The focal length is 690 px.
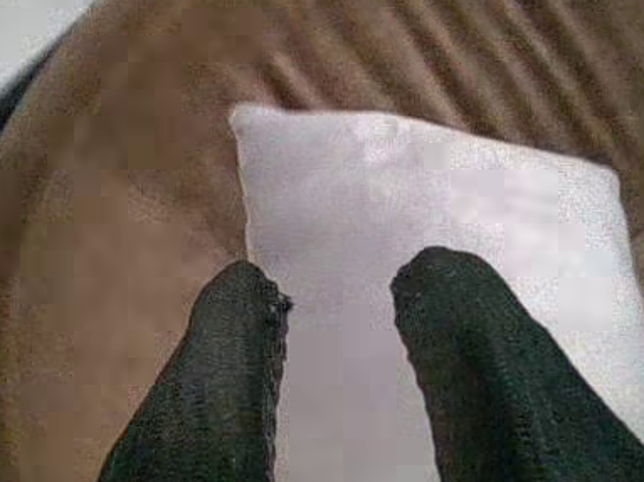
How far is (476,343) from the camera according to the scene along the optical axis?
7.5 centimetres

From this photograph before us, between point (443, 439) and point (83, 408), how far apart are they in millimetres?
338

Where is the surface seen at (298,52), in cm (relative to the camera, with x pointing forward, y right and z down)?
(47.3, -1.6, -12.9)

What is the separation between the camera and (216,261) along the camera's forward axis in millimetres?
454

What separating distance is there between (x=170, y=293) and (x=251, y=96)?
0.475ft

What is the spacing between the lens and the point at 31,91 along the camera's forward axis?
47.9 centimetres

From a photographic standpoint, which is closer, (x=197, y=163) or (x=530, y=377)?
(x=530, y=377)

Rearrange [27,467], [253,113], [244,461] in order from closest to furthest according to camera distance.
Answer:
[244,461] → [27,467] → [253,113]

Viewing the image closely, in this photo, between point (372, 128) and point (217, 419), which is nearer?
point (217, 419)

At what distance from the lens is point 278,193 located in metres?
0.432

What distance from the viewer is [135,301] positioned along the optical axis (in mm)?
417

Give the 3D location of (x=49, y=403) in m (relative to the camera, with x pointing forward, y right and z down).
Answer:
(0.370, -0.151, 0.091)

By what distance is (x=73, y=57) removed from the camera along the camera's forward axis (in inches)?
18.69

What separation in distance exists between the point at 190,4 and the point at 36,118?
0.132 m

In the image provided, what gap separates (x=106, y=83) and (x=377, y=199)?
201 mm

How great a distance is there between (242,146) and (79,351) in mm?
167

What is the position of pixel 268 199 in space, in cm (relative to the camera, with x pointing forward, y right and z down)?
(43.7, -3.5, -2.6)

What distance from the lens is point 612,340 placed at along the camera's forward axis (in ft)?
1.263

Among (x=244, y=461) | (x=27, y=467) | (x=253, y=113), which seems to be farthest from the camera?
(x=253, y=113)

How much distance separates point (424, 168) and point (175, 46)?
189mm

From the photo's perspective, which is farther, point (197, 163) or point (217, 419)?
point (197, 163)

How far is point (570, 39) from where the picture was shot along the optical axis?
0.493 meters

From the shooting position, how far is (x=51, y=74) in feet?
1.560
